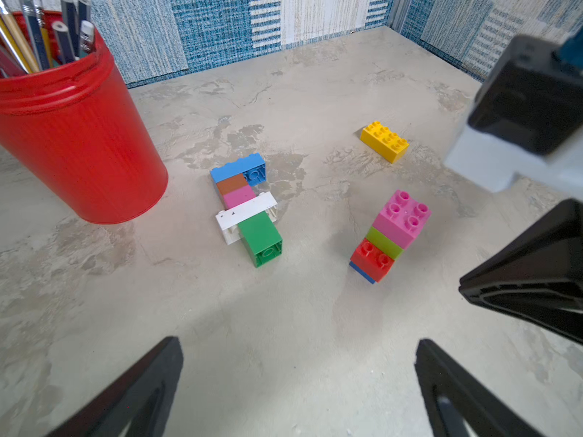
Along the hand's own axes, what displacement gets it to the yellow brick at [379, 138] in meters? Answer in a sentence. My fingers reach the yellow brick at [379, 138] once I move 0.116 m to the right, 0.014 m up and 0.307 m forward.
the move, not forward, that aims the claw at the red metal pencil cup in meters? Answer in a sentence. Depth aside, aligning with the red metal pencil cup needs a move of 0.179 m to the left and 0.065 m up.
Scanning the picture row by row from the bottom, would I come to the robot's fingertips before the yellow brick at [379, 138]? Yes.
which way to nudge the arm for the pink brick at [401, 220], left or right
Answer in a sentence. In the photo, the pink brick at [401, 220] is found to the right of the gripper.
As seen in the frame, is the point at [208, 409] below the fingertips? Yes.
